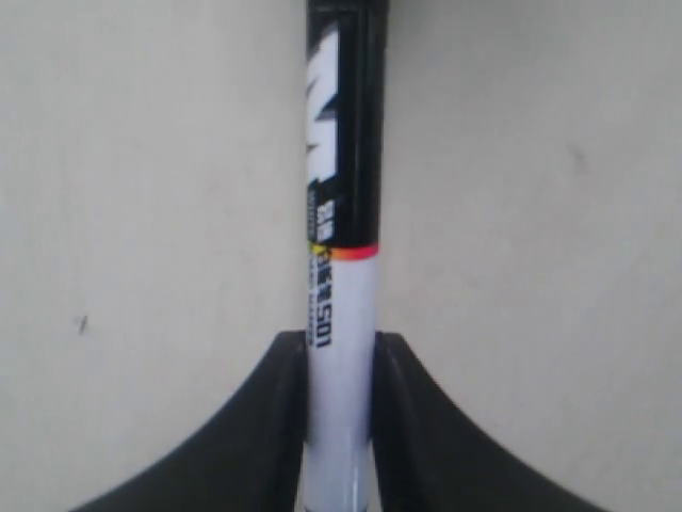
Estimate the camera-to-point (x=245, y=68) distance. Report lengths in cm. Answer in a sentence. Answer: Point (x=245, y=68) appears at a camera distance of 12.3 centimetres.
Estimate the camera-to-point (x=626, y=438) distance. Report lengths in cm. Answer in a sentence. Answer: Point (x=626, y=438) appears at a camera distance of 13.3 centimetres.
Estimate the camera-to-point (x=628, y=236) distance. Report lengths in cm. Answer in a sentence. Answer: Point (x=628, y=236) appears at a camera distance of 11.3 centimetres.
